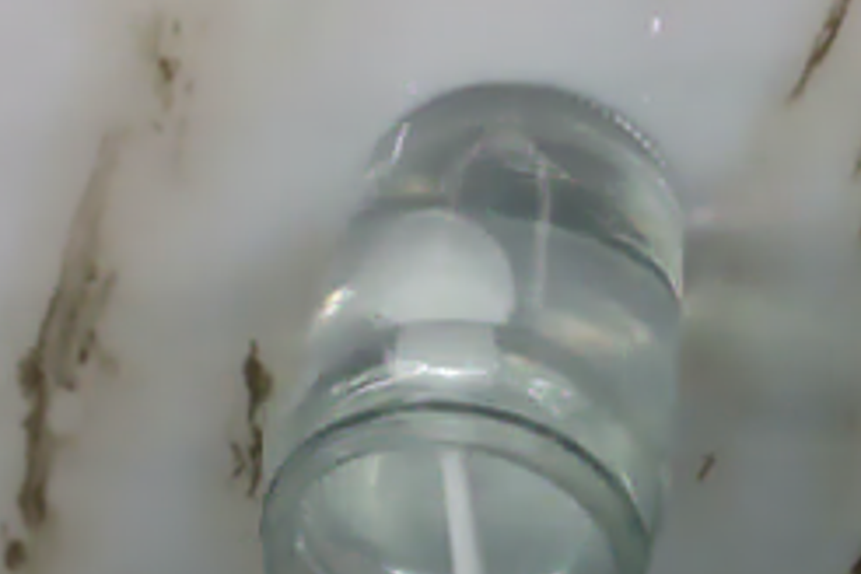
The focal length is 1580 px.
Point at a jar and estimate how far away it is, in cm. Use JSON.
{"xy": [470, 484], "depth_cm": 24.0}
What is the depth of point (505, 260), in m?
0.251
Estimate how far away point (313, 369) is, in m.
0.249
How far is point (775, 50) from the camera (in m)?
0.288
